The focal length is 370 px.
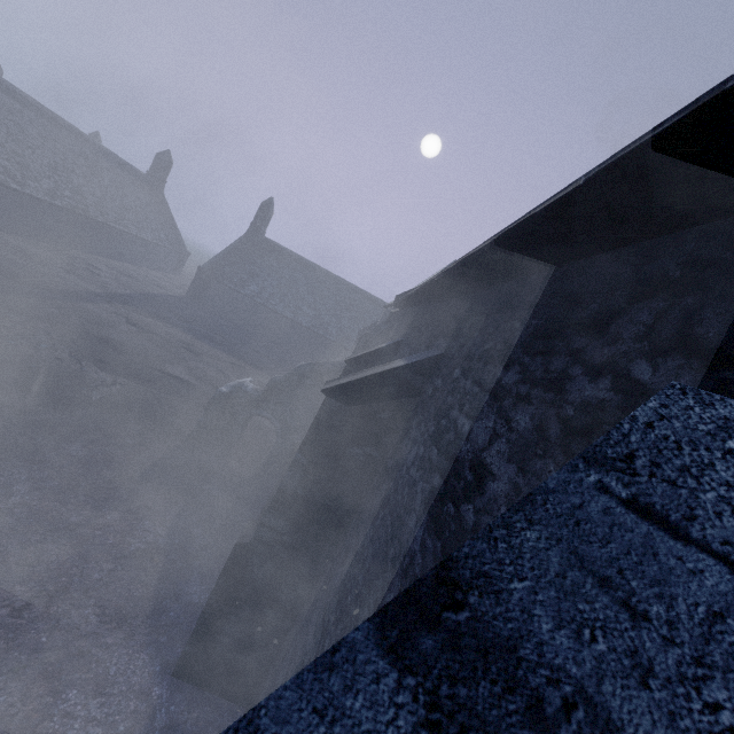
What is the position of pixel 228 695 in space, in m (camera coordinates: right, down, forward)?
(-2.03, 4.82, 5.39)

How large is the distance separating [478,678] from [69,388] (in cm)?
1383

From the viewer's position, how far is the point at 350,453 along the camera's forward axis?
4922 millimetres

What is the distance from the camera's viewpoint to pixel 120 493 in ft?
26.6

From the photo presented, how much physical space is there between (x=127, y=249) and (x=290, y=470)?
41159 millimetres

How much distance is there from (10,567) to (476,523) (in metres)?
7.35

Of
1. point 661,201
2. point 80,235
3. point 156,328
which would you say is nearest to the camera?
point 661,201

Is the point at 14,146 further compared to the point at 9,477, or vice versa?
the point at 14,146

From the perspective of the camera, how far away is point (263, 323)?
35844mm

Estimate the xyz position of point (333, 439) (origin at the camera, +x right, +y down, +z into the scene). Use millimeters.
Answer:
(-451, 970, 4891)

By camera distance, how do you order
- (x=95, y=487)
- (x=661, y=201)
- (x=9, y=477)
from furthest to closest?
(x=95, y=487), (x=9, y=477), (x=661, y=201)

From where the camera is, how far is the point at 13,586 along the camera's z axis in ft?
17.7

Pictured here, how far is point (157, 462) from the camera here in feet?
32.0

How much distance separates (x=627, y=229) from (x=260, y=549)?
5.38 metres

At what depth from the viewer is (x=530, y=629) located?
51cm

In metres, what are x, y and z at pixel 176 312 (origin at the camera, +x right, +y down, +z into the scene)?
(-14.13, -4.03, 27.16)

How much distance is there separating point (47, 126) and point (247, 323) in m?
21.3

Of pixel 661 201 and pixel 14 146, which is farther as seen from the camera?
pixel 14 146

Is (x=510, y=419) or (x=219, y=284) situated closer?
(x=510, y=419)

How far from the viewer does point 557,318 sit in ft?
7.93

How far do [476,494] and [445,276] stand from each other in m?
3.14

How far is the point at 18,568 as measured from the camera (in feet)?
18.6

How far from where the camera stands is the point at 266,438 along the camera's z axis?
1452 cm
